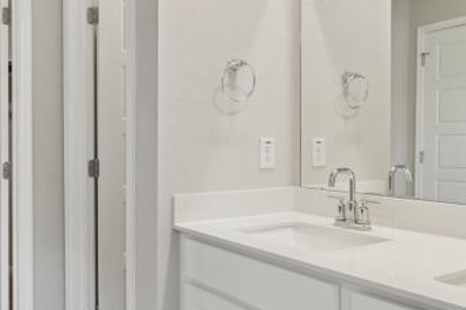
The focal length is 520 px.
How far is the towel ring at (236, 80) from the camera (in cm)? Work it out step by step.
Endpoints: (238, 58), (238, 103)
Actual size ≈ 17.6 cm
Apparent size = 103 - 58 = 45 px
Distance = focal length · actual size / apparent size = 520 · 17.6 / 45 = 203.4 cm
